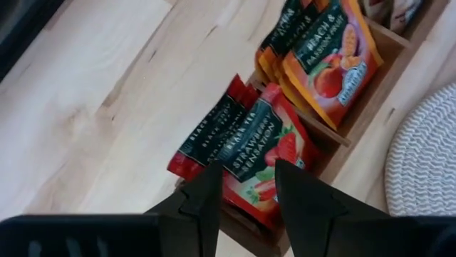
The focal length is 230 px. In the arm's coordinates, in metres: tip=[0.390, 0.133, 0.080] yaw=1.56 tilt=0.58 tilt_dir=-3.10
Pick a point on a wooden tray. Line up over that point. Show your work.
Wooden tray: at (266, 243)
Spot straight below the gripper: (249, 173)
Error right in the image ~ 0.009 m
Error up in the image ~ -0.039 m
Image right, in the arm's axes = (cos(yaw), sin(yaw)) = (cos(1.56), sin(1.56)) = (0.011, 1.000)
Image up, in the arm's axes = (-sin(yaw), cos(yaw)) = (-1.000, 0.011)
Move = error right * image right + error up * image up = 0.009 * (0.011, 1.000) + (-0.039) * (-1.000, 0.011) = (0.039, 0.009) m
New position = tip + move = (0.390, 0.133) + (0.039, 0.009) = (0.429, 0.142) m
Length of the move = sqrt(0.039**2 + 0.009**2) = 0.040 m
Lined up before the move (within 0.02 m)? 0.040 >= 0.02, so no
